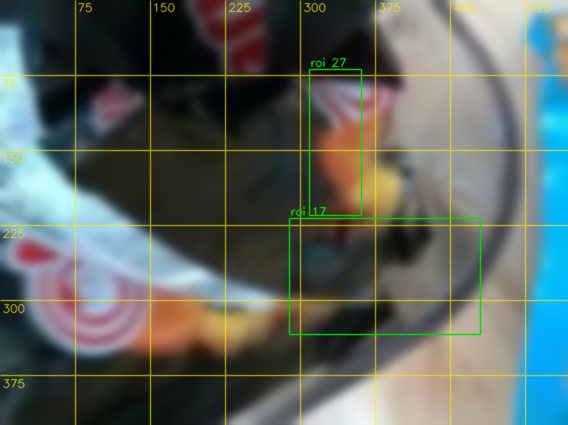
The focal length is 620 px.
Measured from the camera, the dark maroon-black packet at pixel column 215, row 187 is 3.9 inches away.
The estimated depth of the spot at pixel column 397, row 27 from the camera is 7.6 inches.
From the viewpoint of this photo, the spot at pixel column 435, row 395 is 6.7 inches away.
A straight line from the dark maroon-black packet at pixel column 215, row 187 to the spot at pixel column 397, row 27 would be 4.7 inches long.
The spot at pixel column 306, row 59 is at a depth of 3.5 inches.
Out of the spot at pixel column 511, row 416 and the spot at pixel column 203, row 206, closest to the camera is the spot at pixel column 203, row 206.
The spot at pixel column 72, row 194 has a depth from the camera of 3.7 inches.
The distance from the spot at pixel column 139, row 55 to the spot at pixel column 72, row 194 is 0.9 inches.
